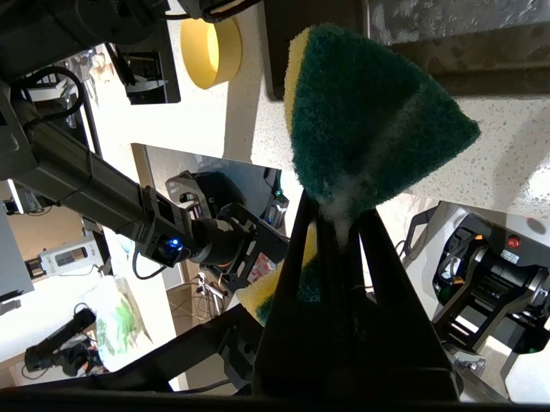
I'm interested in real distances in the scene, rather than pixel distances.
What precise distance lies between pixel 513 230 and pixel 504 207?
2.357ft

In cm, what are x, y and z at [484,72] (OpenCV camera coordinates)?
(19.3, -12.3, 32.3)

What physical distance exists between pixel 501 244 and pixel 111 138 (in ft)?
3.864

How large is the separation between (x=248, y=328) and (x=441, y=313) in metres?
0.756

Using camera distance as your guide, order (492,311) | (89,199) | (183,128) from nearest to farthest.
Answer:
(89,199), (183,128), (492,311)

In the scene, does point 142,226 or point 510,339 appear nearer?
point 142,226

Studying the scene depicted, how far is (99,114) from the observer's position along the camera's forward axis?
121.5 cm

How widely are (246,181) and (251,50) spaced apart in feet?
5.533

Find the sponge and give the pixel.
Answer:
[366, 114]

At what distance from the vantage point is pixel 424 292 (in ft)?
3.712

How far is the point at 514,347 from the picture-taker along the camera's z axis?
0.989 m

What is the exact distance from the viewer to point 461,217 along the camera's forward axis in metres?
0.991

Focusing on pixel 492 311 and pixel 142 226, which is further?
pixel 492 311

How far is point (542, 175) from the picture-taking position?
0.281 meters

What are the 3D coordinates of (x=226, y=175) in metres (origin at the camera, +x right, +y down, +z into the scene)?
(-0.306, -0.198, 2.380)

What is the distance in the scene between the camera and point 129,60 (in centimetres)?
90.5

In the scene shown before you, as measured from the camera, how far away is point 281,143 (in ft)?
1.703

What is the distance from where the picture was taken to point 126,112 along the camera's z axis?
101.1 centimetres
